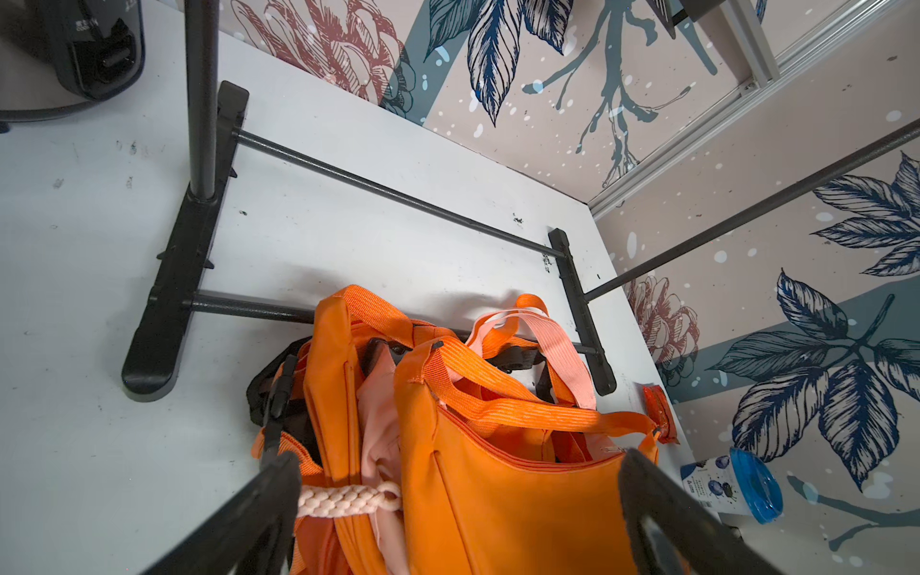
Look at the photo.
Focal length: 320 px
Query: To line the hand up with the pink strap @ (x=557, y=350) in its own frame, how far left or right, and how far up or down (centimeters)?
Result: Right by 13.8 cm, then down by 19.2 cm.
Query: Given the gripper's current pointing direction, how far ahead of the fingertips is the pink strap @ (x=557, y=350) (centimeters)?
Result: 29.3 cm.
